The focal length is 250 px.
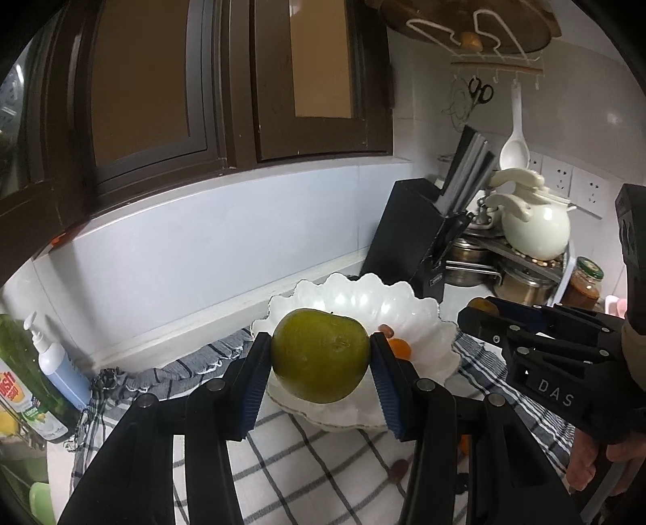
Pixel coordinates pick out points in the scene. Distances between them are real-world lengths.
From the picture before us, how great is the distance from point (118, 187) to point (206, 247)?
227mm

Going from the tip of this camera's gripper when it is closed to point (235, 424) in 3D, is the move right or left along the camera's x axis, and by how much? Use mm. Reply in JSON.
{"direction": "left", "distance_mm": 24}

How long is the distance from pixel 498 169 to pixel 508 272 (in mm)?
214

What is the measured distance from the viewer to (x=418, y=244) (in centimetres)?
36.9

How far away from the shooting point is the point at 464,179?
274 millimetres

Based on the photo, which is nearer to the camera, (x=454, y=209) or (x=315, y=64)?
(x=454, y=209)

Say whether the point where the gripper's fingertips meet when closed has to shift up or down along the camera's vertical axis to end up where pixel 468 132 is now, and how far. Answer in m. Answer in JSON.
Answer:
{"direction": "up", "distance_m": 0.210}

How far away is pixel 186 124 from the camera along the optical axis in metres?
0.356

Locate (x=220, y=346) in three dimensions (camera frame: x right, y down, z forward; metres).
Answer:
(-0.166, 0.119, 0.377)

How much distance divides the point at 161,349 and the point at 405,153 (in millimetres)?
668

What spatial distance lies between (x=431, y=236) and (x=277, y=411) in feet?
1.078

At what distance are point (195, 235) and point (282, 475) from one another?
0.335 m

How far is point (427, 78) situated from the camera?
419 mm

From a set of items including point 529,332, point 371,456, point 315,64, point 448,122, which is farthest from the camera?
point 448,122

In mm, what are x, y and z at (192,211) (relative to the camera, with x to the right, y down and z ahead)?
(-179, -88, 308)

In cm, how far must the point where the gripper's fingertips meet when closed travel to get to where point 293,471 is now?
20.6

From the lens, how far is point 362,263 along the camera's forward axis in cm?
53.8

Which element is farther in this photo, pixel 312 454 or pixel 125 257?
pixel 125 257

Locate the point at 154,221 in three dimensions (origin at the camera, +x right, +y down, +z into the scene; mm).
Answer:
(-226, -73, 279)

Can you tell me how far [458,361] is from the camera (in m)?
0.255

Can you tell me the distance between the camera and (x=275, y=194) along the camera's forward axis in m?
0.374

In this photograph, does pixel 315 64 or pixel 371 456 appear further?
pixel 315 64

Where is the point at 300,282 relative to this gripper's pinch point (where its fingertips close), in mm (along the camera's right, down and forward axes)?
(-32, -21, 286)

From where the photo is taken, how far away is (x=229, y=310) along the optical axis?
399 millimetres

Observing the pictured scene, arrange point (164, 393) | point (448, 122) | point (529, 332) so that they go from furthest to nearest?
point (448, 122), point (164, 393), point (529, 332)

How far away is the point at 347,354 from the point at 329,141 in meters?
0.472

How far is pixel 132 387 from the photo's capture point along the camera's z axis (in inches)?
10.79
